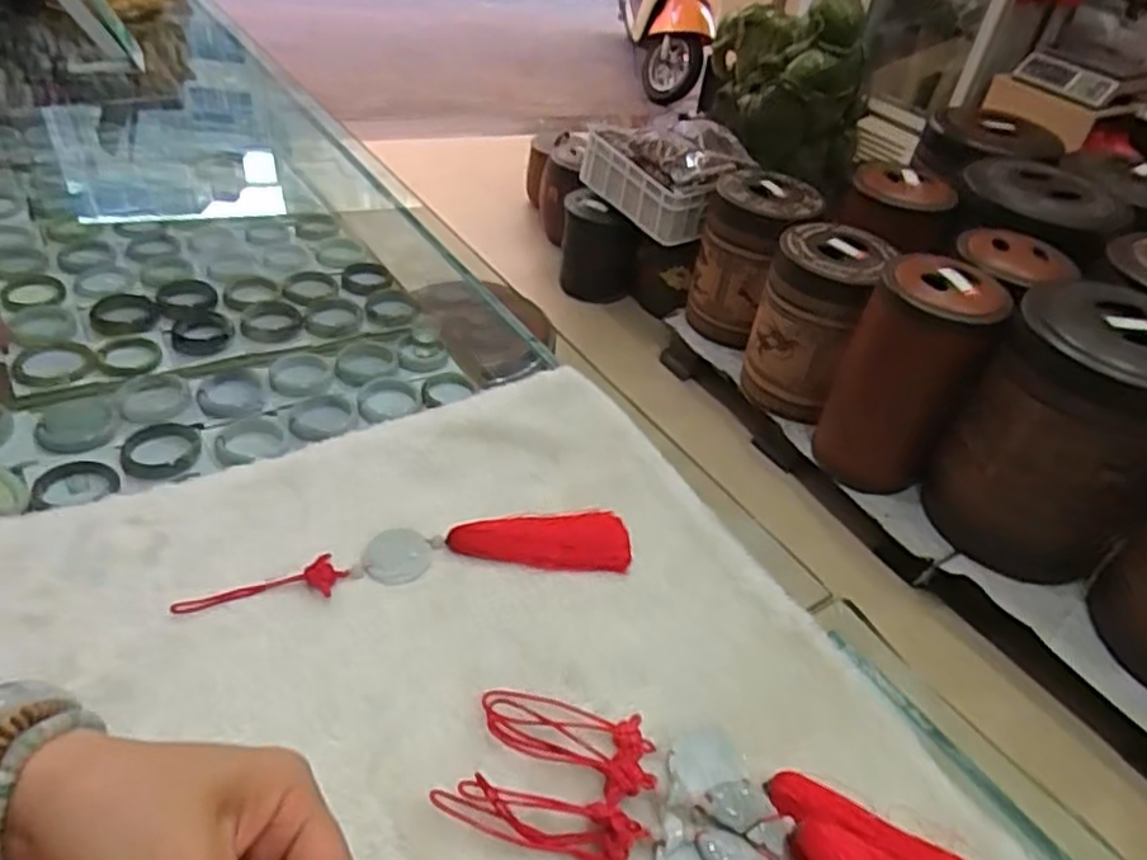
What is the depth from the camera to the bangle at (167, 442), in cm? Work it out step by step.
Opposite edges: (119, 451), (201, 451)
True span across the line of sight: about 8.1 cm
Apparent span = 201 - 119 = 82 px
Focal length: about 770 px
Depth = focal length * true span / apparent span = 770 * 8.1 / 82 = 76.1 cm
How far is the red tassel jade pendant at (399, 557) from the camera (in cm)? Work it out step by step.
Opposite edges: (171, 605), (631, 560)
True span across the line of sight: about 34.5 cm
Apparent span = sqrt((631 - 171)^2 + (605 - 560)^2) = 462 px
Depth = focal length * true span / apparent span = 770 * 34.5 / 462 = 57.5 cm
